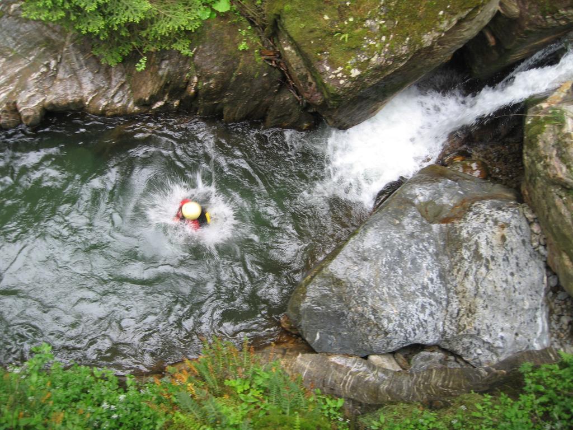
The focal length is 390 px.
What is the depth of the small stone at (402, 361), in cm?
528.9
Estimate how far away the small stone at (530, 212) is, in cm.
535.5
